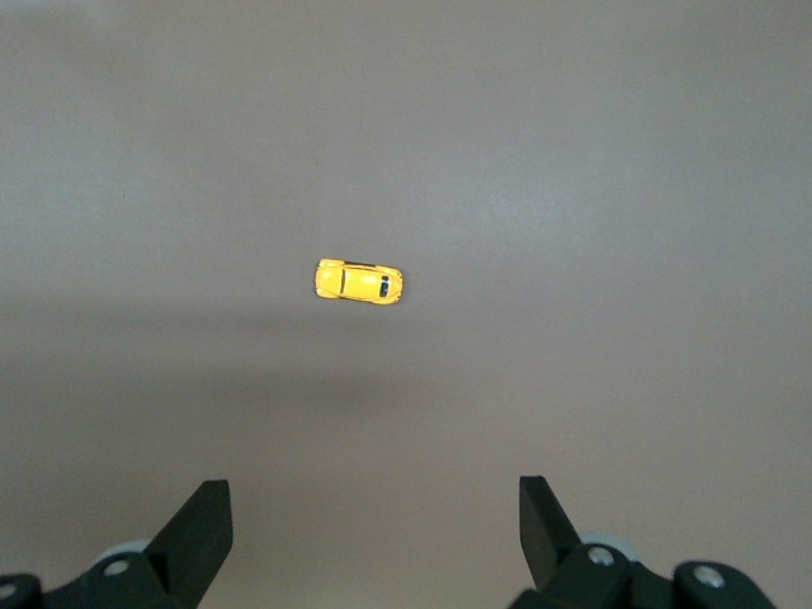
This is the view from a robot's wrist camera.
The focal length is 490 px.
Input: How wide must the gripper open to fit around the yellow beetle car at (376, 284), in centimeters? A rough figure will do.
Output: Approx. 4 cm
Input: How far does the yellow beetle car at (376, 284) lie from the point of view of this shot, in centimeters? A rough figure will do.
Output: Approx. 59 cm
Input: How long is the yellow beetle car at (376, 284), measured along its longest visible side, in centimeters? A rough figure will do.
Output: Approx. 11 cm
